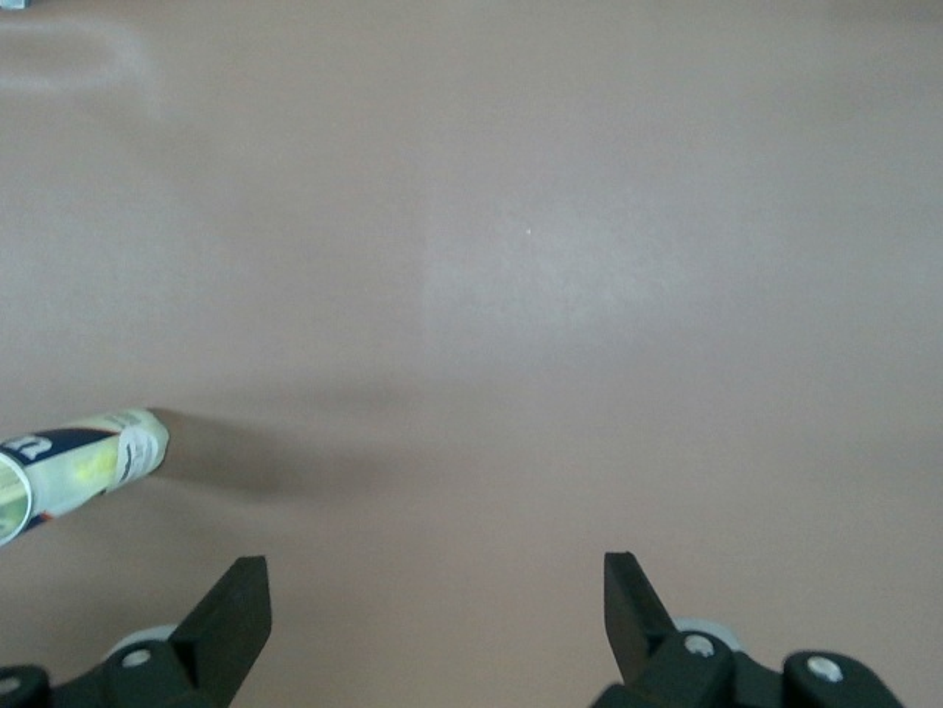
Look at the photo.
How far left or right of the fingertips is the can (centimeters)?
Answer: Best guess: 31.5 centimetres left.
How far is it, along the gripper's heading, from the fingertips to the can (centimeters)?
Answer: Roughly 27.7 centimetres ahead of the tips.
